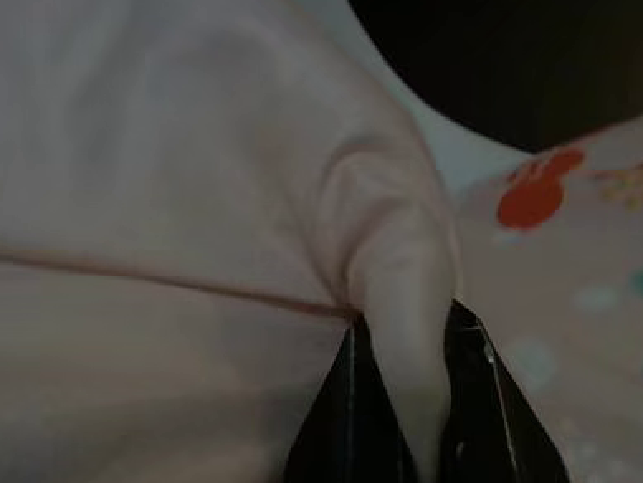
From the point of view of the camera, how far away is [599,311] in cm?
13.5

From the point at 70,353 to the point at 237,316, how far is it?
0.025 meters

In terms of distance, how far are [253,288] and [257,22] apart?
49 millimetres

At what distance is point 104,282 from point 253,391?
0.032 m

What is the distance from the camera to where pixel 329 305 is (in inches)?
4.18

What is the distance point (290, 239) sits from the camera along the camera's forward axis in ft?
0.369

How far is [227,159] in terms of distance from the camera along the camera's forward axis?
0.390 feet

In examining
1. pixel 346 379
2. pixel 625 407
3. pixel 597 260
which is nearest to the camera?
pixel 346 379

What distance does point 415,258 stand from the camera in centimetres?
8.6

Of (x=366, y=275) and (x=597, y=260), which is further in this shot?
(x=597, y=260)

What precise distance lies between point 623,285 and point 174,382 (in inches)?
3.87

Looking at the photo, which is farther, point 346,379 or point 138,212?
point 138,212

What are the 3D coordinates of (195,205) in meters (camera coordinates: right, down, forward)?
(-0.021, -0.006, 0.117)

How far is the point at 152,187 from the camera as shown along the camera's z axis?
0.386ft

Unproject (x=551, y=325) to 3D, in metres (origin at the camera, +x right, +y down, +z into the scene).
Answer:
(0.047, 0.017, 0.134)

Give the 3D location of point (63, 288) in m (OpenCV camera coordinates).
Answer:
(-0.040, 0.007, 0.106)

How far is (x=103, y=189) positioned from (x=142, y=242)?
12 millimetres

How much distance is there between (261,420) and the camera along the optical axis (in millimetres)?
92

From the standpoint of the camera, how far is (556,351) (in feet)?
0.414

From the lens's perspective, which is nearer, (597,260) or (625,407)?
(625,407)

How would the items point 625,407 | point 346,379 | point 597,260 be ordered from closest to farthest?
point 346,379
point 625,407
point 597,260

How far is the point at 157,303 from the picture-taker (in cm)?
10.8

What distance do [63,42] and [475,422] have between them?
0.334 ft
